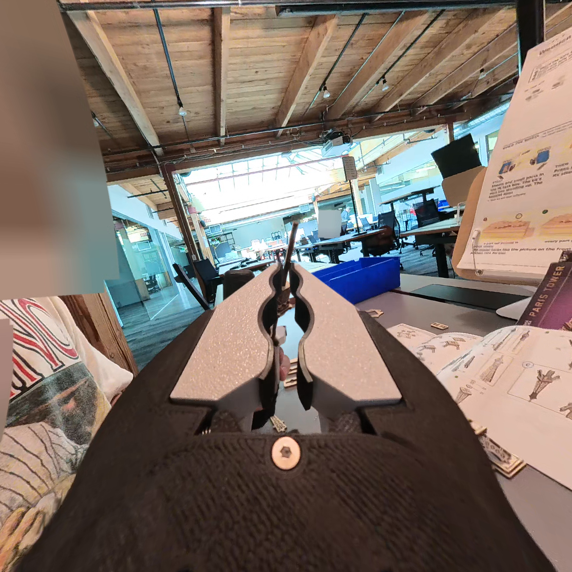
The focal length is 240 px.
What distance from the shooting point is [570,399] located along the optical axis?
23.1 cm

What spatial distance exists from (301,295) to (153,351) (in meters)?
3.606

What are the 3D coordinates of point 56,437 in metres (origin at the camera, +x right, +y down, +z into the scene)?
(-0.225, 0.149, 0.235)

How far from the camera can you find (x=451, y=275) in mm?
3021

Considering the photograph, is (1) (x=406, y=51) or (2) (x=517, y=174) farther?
(1) (x=406, y=51)

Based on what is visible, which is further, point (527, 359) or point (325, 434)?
point (527, 359)

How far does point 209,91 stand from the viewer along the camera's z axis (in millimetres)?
3661

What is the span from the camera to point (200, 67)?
3.200 meters

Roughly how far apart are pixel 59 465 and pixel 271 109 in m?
5.505

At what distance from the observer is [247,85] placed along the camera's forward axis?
371.3 cm

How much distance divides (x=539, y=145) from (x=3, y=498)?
2.570ft

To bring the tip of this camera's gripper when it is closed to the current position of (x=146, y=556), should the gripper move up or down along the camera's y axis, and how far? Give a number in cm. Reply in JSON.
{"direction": "down", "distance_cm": 5.7}

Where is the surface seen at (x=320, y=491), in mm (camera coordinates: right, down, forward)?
(6, 38, 45)

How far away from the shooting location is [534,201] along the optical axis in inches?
15.35

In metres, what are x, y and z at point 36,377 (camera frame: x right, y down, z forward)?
(-0.255, 0.094, 0.246)

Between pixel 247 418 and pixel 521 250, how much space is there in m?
0.512

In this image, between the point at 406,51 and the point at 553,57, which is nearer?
the point at 553,57

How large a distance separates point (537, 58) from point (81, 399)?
919 mm

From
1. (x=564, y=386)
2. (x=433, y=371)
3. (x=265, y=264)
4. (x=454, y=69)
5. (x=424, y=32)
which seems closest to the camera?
(x=564, y=386)

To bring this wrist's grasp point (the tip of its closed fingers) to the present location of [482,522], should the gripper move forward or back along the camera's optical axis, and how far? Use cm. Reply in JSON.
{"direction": "back", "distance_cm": 11.2}

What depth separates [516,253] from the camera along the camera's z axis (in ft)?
1.294

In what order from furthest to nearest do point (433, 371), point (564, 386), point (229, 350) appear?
point (433, 371)
point (564, 386)
point (229, 350)

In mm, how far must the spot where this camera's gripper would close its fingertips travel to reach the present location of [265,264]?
3085

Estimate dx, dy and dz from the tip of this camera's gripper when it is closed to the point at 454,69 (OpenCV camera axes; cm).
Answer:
(332.3, -425.3, 457.3)

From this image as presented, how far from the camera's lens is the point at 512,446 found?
0.748ft

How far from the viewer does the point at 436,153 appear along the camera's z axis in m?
1.800

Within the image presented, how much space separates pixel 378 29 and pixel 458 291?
180.24 inches
